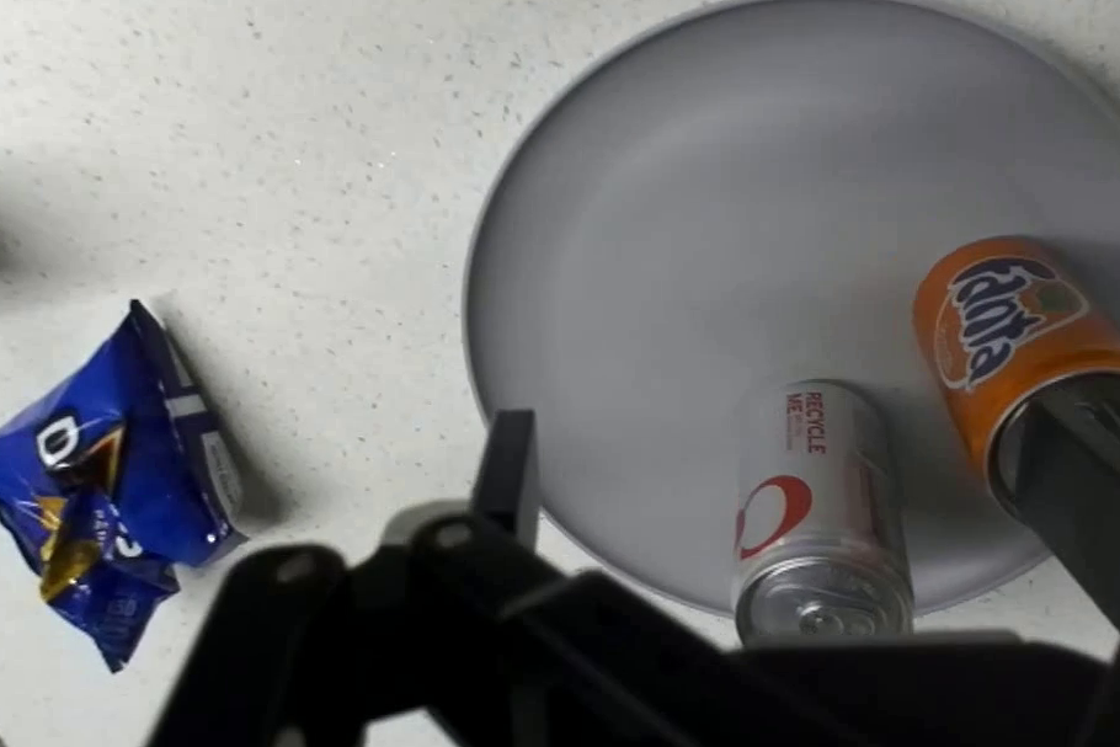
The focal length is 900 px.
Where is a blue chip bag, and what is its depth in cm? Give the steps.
Position in the image: (106, 468)
Edge pixels: (42, 399), (197, 564)
Span in the image = sqrt((197 - 42)^2 + (564 - 399)^2) = 226 px
Real span: about 9.6 cm
Depth = focal length * real span / span in the image = 900 * 9.6 / 226 = 38.2 cm
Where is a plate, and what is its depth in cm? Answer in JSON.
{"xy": [824, 132], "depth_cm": 31.8}
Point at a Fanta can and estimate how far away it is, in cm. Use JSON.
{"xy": [1014, 332], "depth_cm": 26.1}
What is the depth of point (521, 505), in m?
0.127
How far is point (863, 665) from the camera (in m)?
0.091
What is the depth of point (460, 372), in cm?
38.9
